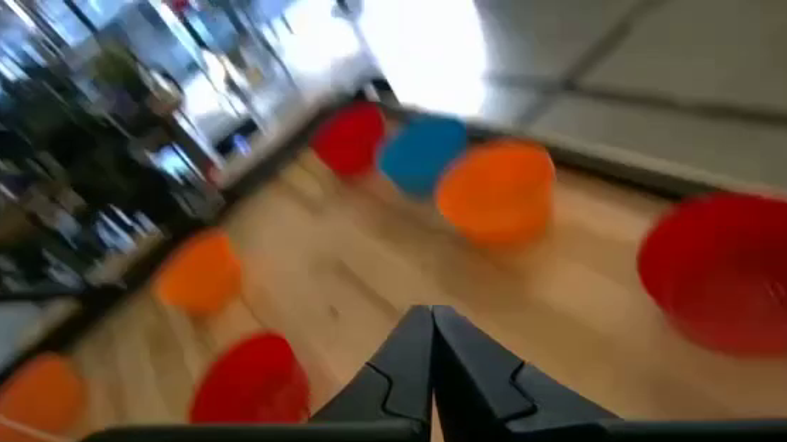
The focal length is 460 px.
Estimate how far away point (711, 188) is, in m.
0.38
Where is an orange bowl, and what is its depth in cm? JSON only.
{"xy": [198, 281], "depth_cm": 62.6}
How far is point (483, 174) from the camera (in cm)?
50.2
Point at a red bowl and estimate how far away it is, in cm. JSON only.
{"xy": [745, 254], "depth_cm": 33.6}
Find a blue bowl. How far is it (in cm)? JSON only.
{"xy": [424, 147], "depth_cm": 60.5}
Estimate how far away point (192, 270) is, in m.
0.65
